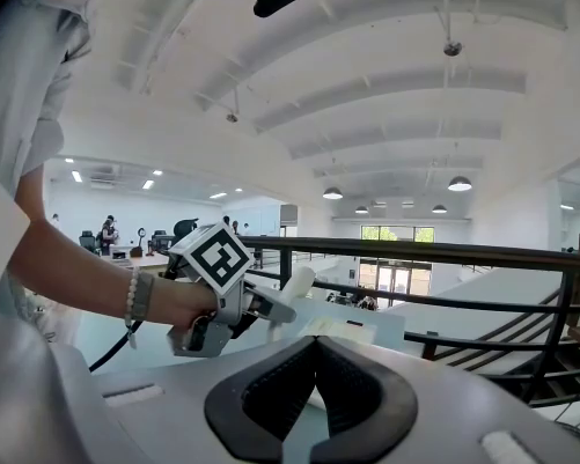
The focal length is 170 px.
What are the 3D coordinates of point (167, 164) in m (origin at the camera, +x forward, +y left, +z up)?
(3.397, 2.668, 1.481)

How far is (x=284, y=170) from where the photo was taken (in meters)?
5.423

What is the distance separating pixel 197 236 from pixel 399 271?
27.400 ft

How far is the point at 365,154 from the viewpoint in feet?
15.312

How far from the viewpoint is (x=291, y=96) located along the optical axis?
3089 mm

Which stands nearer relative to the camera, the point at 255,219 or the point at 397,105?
the point at 397,105

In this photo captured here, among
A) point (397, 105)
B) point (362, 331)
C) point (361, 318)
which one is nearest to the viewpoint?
point (362, 331)

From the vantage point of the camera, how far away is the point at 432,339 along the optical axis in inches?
20.80

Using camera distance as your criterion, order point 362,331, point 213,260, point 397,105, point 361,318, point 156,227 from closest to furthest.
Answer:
point 213,260, point 362,331, point 361,318, point 397,105, point 156,227

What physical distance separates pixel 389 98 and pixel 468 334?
13.390ft

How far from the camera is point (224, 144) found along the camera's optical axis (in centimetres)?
407.7

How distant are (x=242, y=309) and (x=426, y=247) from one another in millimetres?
671

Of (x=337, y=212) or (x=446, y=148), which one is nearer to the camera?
(x=446, y=148)

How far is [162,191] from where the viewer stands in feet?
18.366

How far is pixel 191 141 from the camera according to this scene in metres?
3.589

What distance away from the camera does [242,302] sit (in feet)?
0.702

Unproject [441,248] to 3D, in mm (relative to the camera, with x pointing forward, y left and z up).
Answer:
(505, -564, -48)

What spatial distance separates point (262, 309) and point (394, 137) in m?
4.877

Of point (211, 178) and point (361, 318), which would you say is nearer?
point (361, 318)

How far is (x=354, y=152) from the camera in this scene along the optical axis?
466.9 centimetres

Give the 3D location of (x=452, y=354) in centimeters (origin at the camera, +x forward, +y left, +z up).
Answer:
(125.3, -194.5, -147.5)

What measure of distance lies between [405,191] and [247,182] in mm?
5281

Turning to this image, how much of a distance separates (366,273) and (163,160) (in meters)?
8.190
